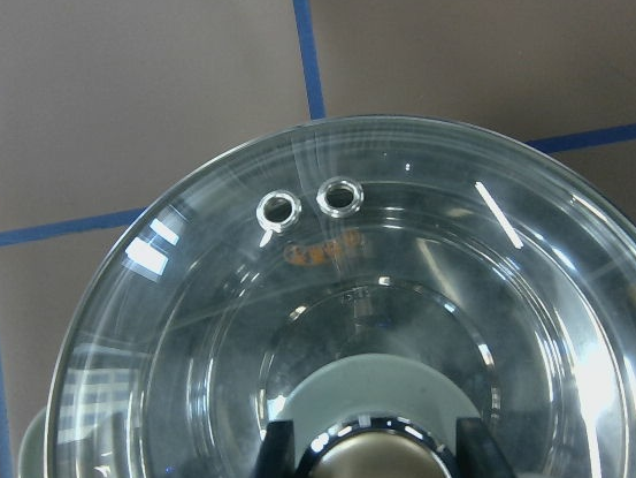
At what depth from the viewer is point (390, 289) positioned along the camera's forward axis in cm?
25.3

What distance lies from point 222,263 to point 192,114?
6.58 inches

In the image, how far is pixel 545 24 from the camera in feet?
1.13

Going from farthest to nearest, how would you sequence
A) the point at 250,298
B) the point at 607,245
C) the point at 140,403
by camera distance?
the point at 250,298 → the point at 140,403 → the point at 607,245

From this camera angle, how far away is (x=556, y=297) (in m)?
0.22

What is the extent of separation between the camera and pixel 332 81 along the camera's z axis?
0.36 meters

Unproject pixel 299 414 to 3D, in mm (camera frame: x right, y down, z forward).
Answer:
(-5, 51, 155)

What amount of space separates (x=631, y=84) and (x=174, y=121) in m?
0.30

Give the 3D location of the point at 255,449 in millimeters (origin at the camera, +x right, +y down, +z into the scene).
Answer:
(-26, 88, 221)

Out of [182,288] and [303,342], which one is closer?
[182,288]

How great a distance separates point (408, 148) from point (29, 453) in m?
0.20

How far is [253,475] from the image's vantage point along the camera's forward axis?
4.90 inches

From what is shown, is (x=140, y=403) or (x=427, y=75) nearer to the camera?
(x=140, y=403)

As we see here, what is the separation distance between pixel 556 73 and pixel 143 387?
30.7cm

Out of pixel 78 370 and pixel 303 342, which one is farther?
pixel 303 342

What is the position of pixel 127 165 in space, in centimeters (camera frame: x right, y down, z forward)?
(-13.0, -5.0, 36.9)

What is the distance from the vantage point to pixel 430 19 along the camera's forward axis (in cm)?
35.4

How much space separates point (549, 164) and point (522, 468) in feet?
0.46

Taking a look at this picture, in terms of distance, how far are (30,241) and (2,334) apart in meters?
0.07

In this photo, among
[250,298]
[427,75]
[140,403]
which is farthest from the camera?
[427,75]

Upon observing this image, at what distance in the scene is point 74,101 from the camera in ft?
1.24

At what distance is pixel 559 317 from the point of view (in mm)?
222

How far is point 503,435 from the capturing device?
24.7cm
